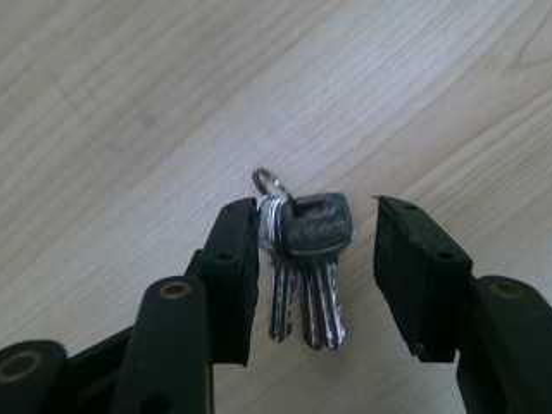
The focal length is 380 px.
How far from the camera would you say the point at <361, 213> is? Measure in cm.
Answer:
13.3 cm
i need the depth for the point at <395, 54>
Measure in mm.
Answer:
134 mm
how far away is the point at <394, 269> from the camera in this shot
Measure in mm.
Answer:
89 mm
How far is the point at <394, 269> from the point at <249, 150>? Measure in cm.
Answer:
7.1 cm
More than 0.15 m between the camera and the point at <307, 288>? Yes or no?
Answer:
No
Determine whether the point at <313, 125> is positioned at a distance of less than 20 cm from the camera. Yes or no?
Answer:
Yes
